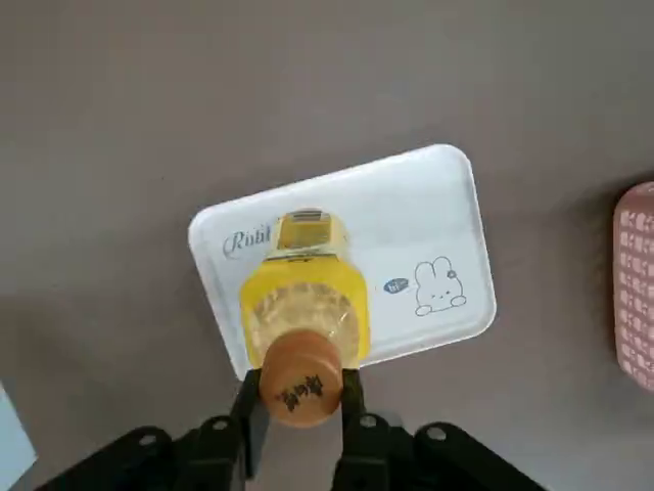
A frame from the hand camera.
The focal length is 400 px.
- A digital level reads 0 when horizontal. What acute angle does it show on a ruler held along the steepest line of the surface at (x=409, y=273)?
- 1°.
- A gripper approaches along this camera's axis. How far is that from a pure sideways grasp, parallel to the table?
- 78°.
